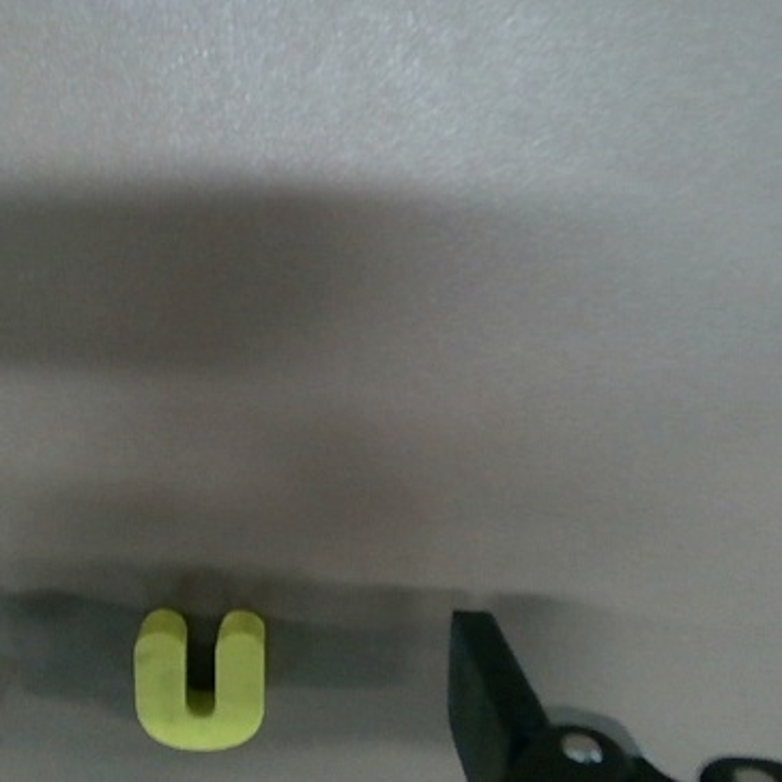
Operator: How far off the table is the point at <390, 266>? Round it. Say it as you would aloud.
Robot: Zero centimetres.
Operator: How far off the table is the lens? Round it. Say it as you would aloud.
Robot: Fourteen centimetres.
